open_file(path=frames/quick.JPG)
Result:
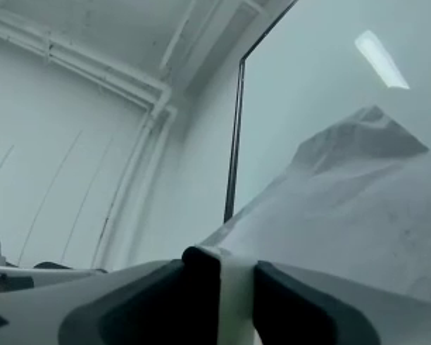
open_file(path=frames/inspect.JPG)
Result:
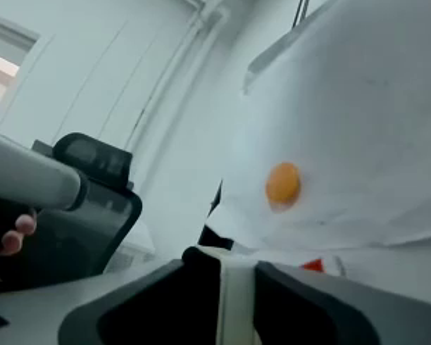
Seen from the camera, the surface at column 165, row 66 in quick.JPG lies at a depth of 1.99 m.
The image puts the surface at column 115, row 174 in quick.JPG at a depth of 1.83 m.
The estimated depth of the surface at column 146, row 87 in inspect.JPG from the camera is 1.69 m.
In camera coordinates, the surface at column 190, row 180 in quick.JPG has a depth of 1.62 m.
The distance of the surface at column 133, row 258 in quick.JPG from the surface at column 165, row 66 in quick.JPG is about 1.83 m.
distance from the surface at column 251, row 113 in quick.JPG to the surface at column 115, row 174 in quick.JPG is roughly 1.78 m
